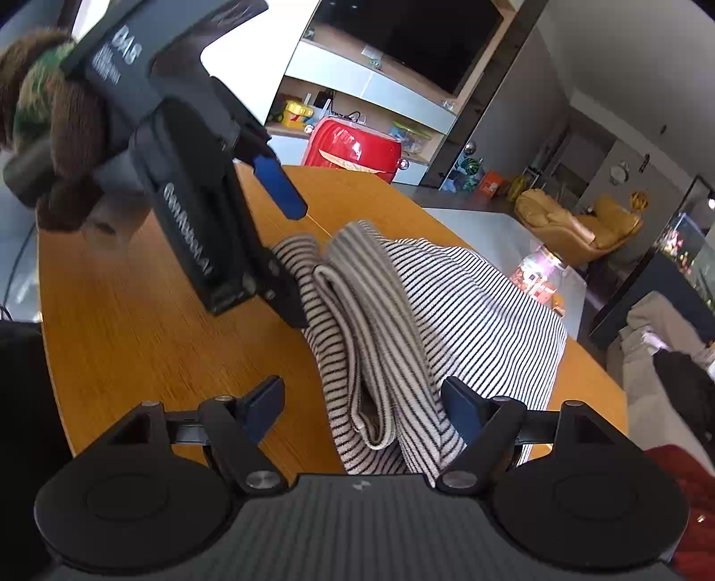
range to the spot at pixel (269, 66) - 124 centimeters.
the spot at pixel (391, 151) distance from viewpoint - 81 centimeters.
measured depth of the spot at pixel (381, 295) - 16 centimeters.
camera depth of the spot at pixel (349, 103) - 207 centimeters.
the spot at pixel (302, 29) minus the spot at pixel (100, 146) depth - 106 centimeters.
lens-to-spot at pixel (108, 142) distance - 10 centimeters.
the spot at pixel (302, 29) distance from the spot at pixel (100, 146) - 162 centimeters.
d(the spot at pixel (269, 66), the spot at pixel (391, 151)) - 98 centimeters.
